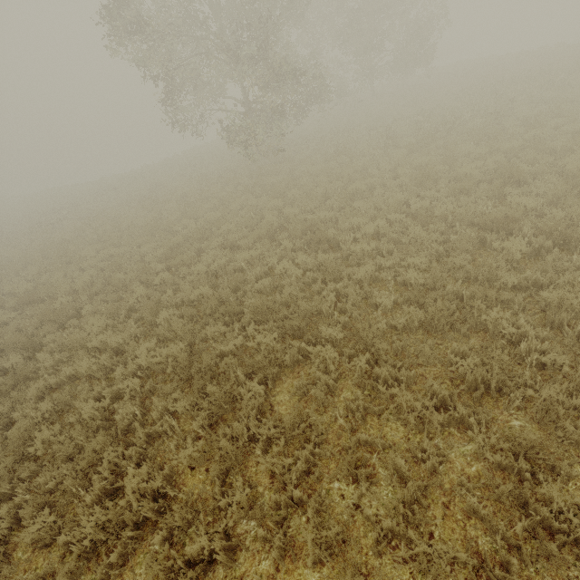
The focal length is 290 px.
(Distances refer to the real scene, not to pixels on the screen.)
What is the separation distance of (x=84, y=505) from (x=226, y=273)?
6.22 m

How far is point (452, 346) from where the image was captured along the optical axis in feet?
15.1

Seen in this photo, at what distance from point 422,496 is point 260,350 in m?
3.42

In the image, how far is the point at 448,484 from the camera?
11.5 ft

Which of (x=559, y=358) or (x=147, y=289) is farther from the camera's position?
(x=147, y=289)

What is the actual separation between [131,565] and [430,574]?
3574mm

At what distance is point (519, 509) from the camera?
3.16 meters

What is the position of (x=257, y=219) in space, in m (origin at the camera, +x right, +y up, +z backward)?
(-1.26, 2.74, -11.33)

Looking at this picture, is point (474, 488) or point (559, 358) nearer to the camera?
point (474, 488)

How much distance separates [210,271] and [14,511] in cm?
633

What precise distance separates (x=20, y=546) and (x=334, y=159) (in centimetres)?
1511

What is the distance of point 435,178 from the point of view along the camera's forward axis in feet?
32.1

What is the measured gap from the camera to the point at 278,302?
270 inches

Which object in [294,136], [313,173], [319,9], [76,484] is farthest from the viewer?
[319,9]

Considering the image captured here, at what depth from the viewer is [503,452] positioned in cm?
360

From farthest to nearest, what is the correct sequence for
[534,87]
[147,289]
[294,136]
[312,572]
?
[294,136], [534,87], [147,289], [312,572]

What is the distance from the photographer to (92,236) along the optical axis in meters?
14.6

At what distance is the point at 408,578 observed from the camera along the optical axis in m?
2.98

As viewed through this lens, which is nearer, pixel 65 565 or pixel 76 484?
pixel 65 565

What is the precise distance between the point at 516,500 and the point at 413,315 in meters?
2.79

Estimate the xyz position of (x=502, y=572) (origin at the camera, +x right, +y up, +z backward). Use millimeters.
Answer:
(1961, -2605, -2676)
